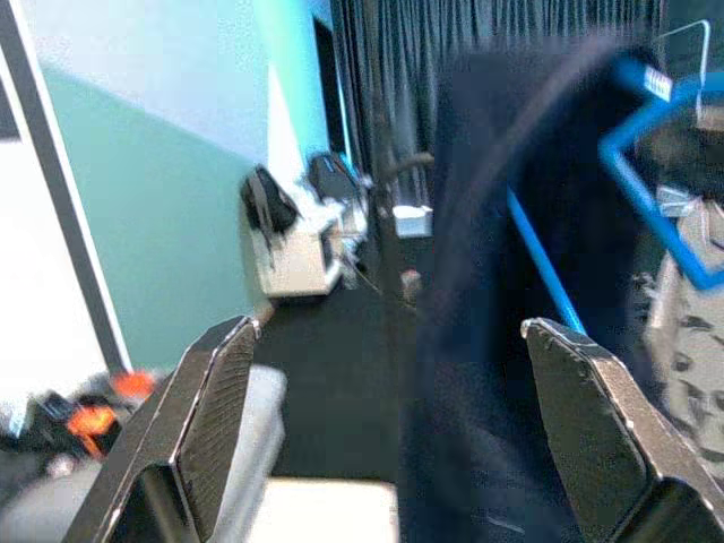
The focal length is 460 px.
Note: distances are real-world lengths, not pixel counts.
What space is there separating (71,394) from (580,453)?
50.77 inches

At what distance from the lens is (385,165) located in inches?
25.49

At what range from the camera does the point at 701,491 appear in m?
0.06

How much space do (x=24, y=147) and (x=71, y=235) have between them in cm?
22.6

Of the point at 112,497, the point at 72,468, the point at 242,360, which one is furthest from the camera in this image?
the point at 72,468

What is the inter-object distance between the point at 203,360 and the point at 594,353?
0.07m

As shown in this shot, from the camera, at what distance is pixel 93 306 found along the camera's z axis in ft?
3.96

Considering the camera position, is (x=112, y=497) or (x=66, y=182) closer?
(x=112, y=497)

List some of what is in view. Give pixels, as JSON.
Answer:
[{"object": "garment", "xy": [498, 339]}]

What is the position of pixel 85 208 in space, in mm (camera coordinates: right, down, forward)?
(-734, -165, 1203)

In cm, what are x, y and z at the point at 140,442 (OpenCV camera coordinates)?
(-3.3, 2.5, 6.8)

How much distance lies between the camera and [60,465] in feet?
2.97

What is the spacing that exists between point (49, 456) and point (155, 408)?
1068mm

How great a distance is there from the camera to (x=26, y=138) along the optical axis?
1052 millimetres

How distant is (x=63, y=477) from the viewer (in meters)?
0.89

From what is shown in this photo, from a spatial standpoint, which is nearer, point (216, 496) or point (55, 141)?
point (216, 496)

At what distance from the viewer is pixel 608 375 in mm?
79

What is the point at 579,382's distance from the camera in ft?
0.27
